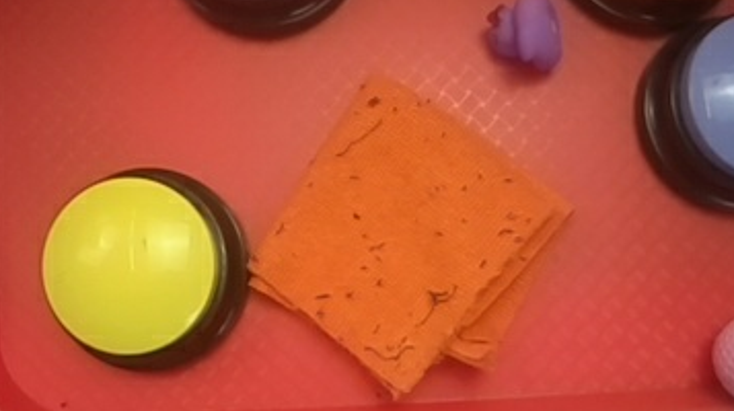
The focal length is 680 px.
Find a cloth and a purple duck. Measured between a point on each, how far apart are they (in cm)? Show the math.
Cloth: pixel (410, 235), depth ≈ 28.8 cm
Purple duck: pixel (527, 33), depth ≈ 29.4 cm
Gap in the image plane ≈ 10.3 cm
Depth gap = 29.4 - 28.8 = 0.6 cm
Distance = √(gap in the image plane² + depth gap²) = √(10.3² + 0.6²) = 10.3 cm
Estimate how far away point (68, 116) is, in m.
0.313
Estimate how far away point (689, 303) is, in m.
0.308
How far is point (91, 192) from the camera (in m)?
0.270
